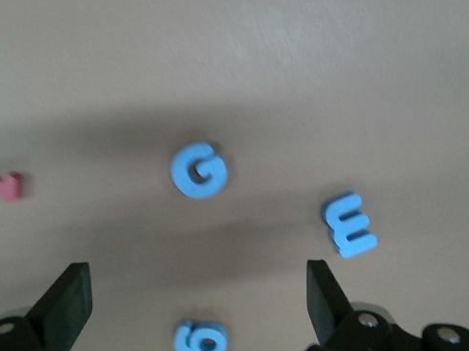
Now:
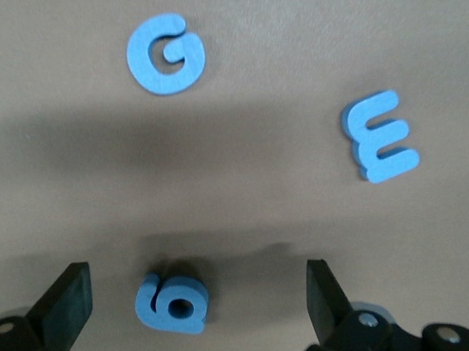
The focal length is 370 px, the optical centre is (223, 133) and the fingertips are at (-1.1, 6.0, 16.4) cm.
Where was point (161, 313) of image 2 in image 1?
[193, 348]
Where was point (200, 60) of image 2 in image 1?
[223, 176]
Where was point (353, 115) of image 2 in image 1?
[330, 210]
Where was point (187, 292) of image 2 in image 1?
[212, 333]
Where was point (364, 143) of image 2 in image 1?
[338, 230]
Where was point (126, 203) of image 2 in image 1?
[167, 269]
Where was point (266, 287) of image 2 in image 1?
[270, 328]
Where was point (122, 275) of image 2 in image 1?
[164, 321]
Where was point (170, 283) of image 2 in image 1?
[200, 326]
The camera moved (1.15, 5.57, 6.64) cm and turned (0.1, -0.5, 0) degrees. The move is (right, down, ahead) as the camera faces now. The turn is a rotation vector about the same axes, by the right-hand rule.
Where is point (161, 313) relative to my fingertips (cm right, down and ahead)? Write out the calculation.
In image 1: (193, 348)
Lens distortion: small
With the camera's turn undone = (193, 348) rotated by (-0.1, 0.5, 0) degrees = (196, 349)
Parallax in y = 349 - 313 = 36 px
Pixels from centre = 349 - 133 = 216 px
Depth = (focal length × move down - pixels from centre × move ahead) / parallax = (370 × 5.57 - 216 × 6.64) / 36 = (2060.9 - 1434.24) / 36 = 626.66 / 36 = 17.4 cm
Right of the camera = (x - centre x) × depth / focal length = (161 - 223) × 17.4 / 370 = -2.9 cm
Down from the camera = (y - centre y) × depth / focal length = (313 - 133) × 17.4 / 370 = 8.5 cm
Offset = (right, down, depth) - fingertips = (-2.9, 8.5, 17.4) - (-1.1, 6.0, 16.4) = (-1.8, 2.5, 1.0) cm
Between the fingers? no
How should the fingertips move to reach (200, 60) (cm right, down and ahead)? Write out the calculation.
In image 1: (223, 176)
Lens distortion: small
With the camera's turn undone = (223, 176) rotated by (-0.1, 0.5, 0) degrees = (226, 177)
Parallax in y = 177 - 60 = 117 px
Pixels from centre = 177 - 133 = 44 px
Depth = (focal length × move down - pixels from centre × move ahead) / parallax = (370 × 5.57 - 44 × 6.64) / 117 = (2060.9 - 292.16) / 117 = 1768.74 / 117 = 15.1 cm
Right of the camera = (x - centre x) × depth / focal length = (200 - 223) × 15.1 / 370 = -0.9 cm
Down from the camera = (y - centre y) × depth / focal length = (60 - 133) × 15.1 / 370 = -3.0 cm
Offset = (right, down, depth) - fingertips = (-0.9, -3.0, 15.1) - (-1.1, 6.0, 16.4) = (0.2, -9.0, -1.3) cm
Between the fingers? no
